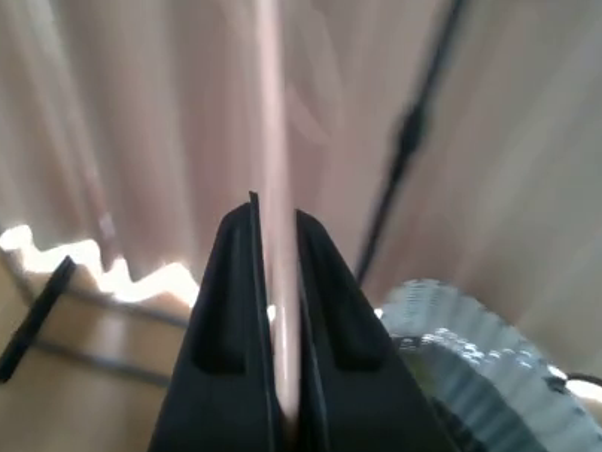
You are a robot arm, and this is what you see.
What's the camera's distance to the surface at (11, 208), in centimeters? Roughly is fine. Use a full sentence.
In this image, the depth of the surface at (11, 208) is roughly 111 centimeters.
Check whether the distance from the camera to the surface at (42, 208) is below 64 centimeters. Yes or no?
no
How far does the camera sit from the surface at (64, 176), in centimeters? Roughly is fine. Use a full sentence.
From where the picture was taken, the surface at (64, 176) is about 97 centimeters away.
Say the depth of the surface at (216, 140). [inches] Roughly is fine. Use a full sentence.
Along the camera's viewing axis, the surface at (216, 140) is 34 inches out.
